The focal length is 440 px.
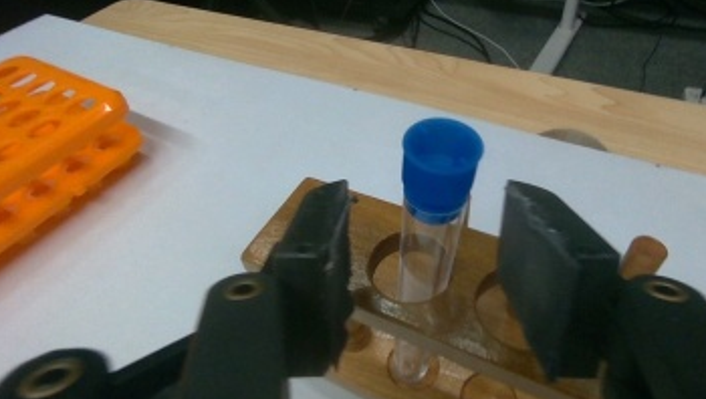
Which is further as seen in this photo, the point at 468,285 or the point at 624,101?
the point at 624,101

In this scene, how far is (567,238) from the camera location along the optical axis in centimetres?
7.0

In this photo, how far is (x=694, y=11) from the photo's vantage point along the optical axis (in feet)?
4.815

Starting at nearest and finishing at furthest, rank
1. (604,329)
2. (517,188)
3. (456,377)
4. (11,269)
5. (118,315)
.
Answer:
(604,329), (517,188), (456,377), (118,315), (11,269)

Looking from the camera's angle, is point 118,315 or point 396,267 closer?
point 396,267

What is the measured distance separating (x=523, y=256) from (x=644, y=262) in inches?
2.57

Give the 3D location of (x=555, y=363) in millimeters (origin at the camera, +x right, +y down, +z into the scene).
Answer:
(34, 27, 71)

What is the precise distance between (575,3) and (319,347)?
5.360 ft

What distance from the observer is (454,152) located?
8.8 centimetres

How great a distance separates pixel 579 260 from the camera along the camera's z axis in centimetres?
6.5

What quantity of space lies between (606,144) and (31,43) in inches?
20.77

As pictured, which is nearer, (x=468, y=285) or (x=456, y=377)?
(x=468, y=285)

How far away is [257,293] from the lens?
68mm

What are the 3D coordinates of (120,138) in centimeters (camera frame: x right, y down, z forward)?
(-14.6, -3.9, 28.6)

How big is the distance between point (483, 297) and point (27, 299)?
240mm

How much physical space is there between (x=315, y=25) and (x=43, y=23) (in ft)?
3.460

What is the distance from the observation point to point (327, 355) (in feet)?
0.249

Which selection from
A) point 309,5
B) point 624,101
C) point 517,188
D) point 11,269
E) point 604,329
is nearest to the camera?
point 604,329

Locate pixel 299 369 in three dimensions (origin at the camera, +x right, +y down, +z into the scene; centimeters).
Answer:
(-0.9, 2.9, 7.7)

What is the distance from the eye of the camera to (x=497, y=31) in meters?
1.571

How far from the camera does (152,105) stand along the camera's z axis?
1.137ft

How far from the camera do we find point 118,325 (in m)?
0.218

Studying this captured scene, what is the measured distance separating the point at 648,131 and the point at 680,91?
122.5cm
